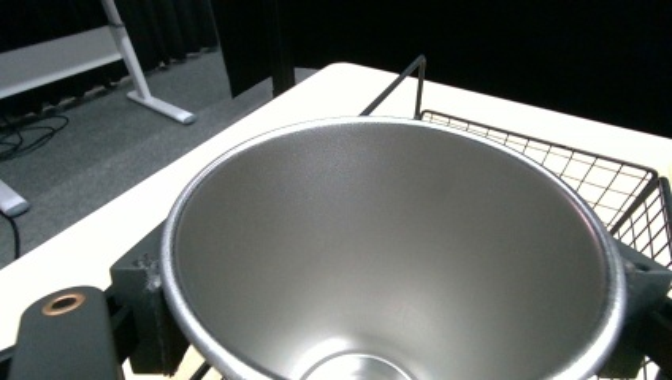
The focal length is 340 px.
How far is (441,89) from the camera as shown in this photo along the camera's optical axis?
0.452 metres

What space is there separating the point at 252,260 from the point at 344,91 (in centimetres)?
40.2

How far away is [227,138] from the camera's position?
37.5cm

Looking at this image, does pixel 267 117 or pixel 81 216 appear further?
pixel 81 216

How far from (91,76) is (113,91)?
12.3 cm

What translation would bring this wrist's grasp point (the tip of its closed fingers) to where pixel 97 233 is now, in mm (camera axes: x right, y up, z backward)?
(-194, -28, -151)

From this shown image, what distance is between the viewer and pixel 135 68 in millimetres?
1650

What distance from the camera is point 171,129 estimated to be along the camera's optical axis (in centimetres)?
163.0

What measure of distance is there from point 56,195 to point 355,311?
1.581m

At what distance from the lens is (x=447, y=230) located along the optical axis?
9.2 centimetres

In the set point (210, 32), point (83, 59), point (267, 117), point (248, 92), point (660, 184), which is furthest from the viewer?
point (210, 32)

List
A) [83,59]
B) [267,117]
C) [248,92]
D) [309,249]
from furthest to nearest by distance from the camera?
[248,92] > [83,59] > [267,117] > [309,249]

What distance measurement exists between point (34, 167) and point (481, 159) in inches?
73.20

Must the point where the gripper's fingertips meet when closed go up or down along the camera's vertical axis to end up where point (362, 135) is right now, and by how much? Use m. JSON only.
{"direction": "up", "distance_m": 0.021}

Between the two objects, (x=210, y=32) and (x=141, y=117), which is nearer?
(x=141, y=117)

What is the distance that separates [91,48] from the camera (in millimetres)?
1532

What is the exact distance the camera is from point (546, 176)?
2.94 inches

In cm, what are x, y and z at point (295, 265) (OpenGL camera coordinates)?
(-1.1, -2.1, -9.7)

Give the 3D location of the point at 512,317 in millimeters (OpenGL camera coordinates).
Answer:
(40, -29, -77)

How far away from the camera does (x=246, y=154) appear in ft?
0.268

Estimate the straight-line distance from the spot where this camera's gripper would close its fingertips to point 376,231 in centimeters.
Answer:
1.5

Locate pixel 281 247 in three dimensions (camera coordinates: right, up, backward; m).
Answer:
(-0.014, -0.016, -0.092)

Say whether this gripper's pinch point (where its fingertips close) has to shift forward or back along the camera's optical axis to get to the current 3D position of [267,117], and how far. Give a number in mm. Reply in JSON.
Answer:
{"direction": "forward", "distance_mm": 295}

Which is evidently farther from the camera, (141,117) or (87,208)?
(141,117)

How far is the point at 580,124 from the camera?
38.3 centimetres

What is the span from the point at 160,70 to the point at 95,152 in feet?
2.899

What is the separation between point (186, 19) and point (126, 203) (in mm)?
2257
